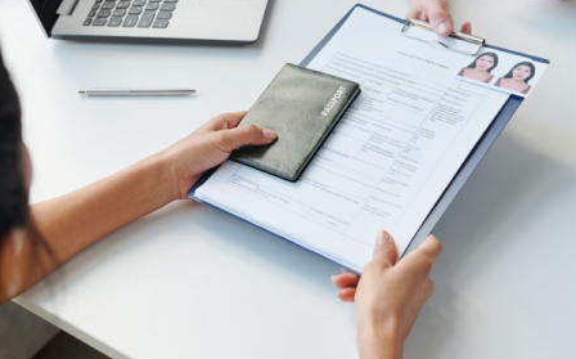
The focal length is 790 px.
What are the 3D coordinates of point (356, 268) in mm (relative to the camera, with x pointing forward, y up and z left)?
(723, -81, -63)

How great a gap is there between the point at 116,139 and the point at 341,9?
1.14ft

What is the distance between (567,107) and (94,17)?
24.2 inches

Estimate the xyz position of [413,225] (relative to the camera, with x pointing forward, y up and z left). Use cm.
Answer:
(74, -4, -12)

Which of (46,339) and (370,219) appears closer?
(370,219)

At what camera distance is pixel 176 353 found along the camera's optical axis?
70 centimetres

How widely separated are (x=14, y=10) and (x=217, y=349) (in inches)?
25.6

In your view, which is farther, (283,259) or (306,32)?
(306,32)

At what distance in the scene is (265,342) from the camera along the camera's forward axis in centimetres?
70

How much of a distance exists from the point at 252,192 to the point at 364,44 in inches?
10.1

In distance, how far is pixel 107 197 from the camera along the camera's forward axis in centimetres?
80

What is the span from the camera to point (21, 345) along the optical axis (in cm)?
147

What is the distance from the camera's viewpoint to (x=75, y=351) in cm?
153

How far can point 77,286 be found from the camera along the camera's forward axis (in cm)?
77

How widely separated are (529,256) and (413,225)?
0.11m

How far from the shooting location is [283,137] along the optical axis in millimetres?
833

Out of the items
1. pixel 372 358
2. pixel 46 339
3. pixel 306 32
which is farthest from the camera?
pixel 46 339

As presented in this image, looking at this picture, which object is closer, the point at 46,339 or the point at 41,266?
the point at 41,266

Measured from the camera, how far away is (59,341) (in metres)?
1.56

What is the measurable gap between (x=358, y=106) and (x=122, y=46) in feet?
1.15

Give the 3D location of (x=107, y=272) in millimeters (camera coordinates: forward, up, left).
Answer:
(776, -89, 174)

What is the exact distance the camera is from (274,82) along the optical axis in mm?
893

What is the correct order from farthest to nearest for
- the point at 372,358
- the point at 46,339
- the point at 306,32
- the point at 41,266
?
the point at 46,339 → the point at 306,32 → the point at 41,266 → the point at 372,358
